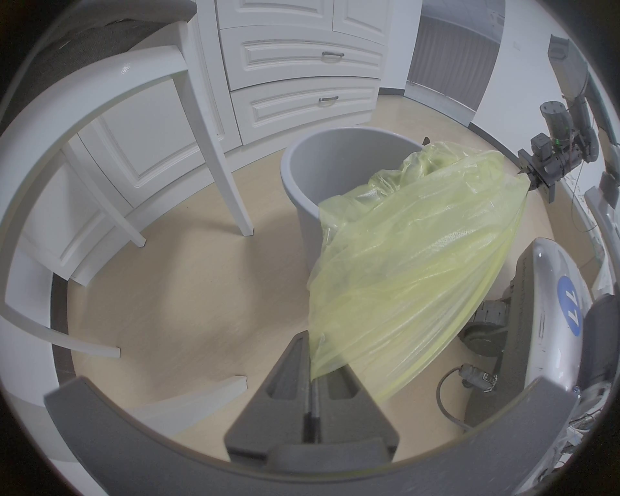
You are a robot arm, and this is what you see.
Seen from the camera, the surface at (192, 312) lies at a depth of 301 mm.
The surface at (294, 324) sits 299 mm from the camera.
The surface at (236, 297) is at a depth of 322 mm.
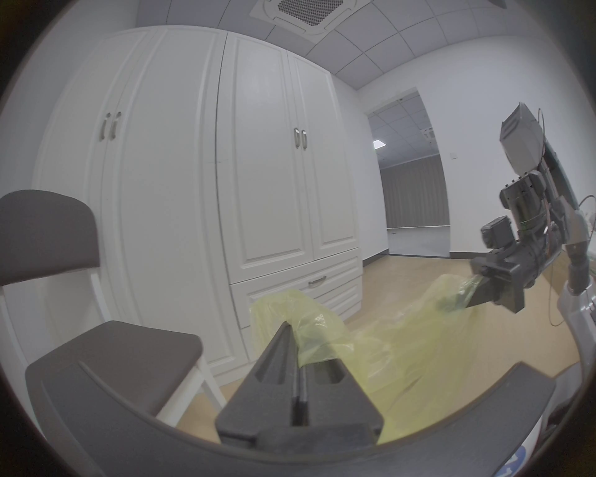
Seen from the camera, the surface at (206, 319) lies at a depth of 483 mm.
The surface at (231, 137) sits 528 mm from the camera.
The surface at (275, 221) is at a depth of 647 mm.
